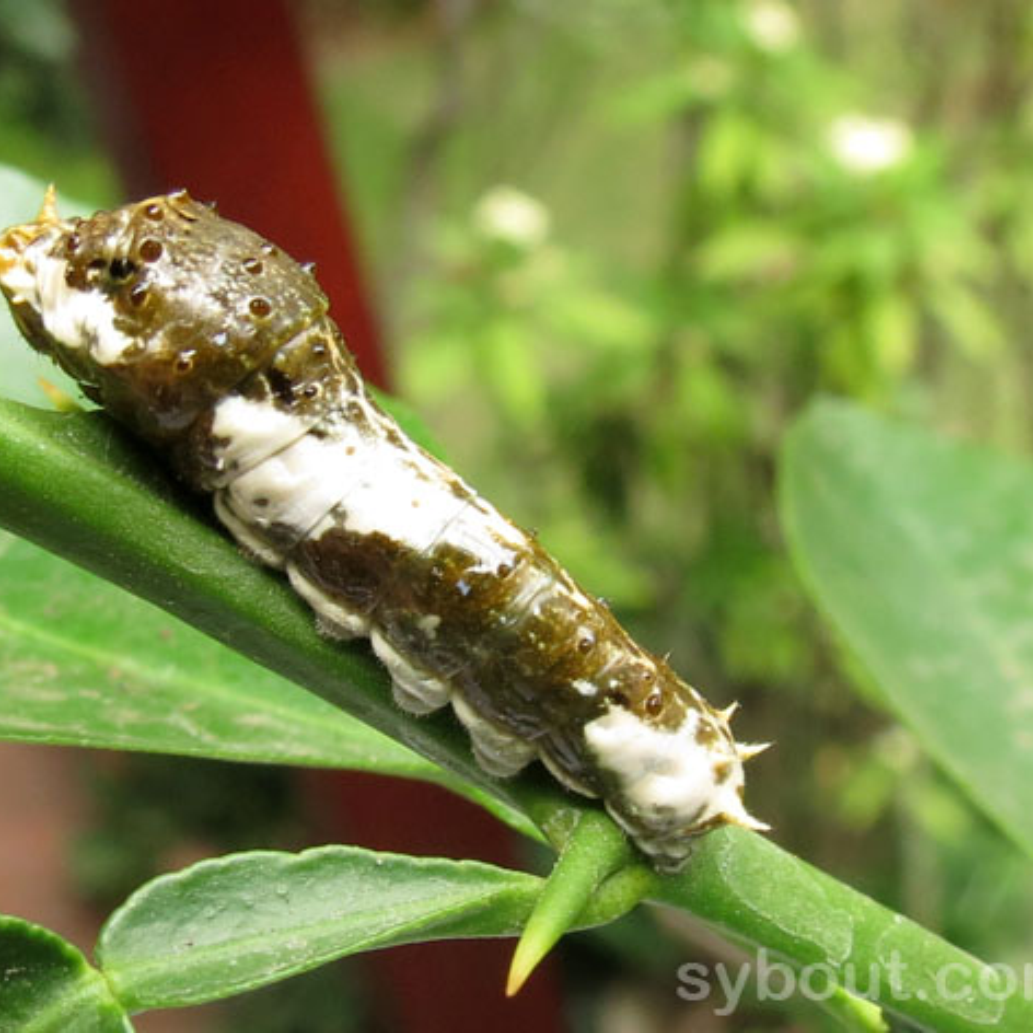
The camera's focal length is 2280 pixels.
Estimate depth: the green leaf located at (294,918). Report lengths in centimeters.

About 9.8 cm.

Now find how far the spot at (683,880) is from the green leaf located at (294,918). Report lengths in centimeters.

About 1.8 cm.

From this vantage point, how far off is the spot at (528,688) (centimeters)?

About 11.7 cm.

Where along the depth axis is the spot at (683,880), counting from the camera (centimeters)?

About 10.1 cm.

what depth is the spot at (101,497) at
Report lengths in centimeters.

About 9.5 cm.

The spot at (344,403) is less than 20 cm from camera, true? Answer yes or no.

Yes.

